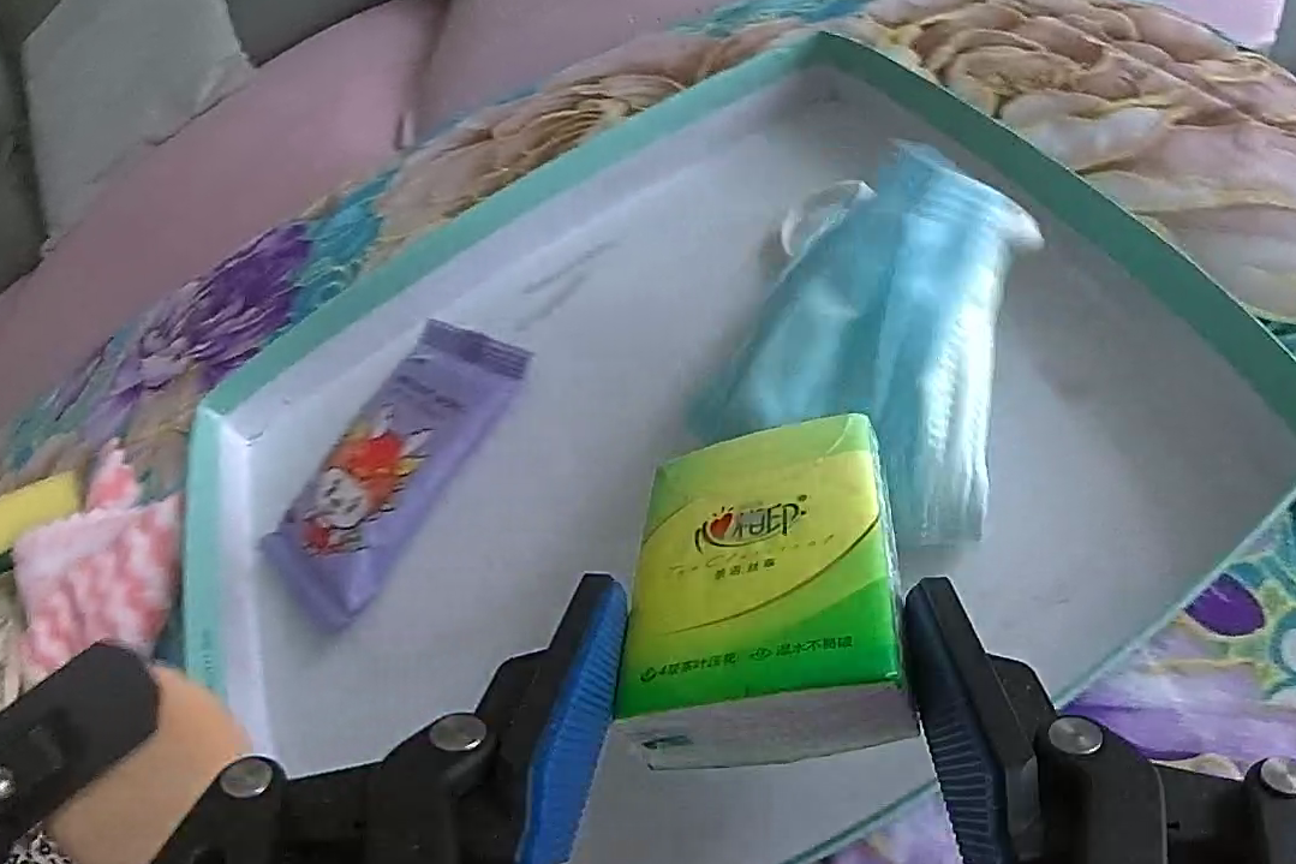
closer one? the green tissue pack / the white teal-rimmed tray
green tissue pack

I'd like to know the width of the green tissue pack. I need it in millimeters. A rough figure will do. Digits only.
43

